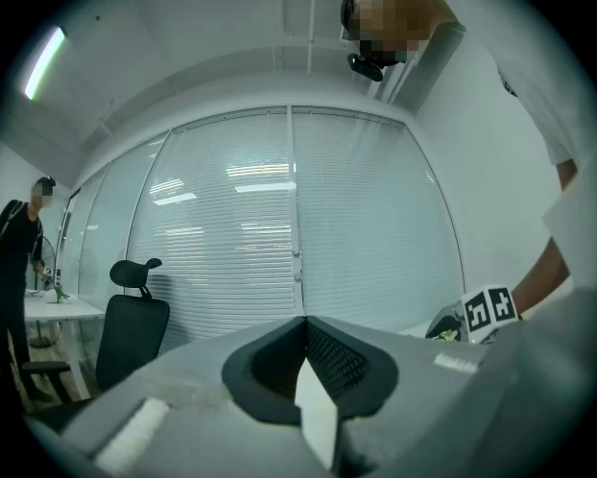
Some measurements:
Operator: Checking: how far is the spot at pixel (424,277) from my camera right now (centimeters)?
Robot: 61.9
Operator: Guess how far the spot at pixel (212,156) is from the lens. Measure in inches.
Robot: 29.7
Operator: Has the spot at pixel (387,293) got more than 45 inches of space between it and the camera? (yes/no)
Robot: No.
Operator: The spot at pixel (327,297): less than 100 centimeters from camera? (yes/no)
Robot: Yes.
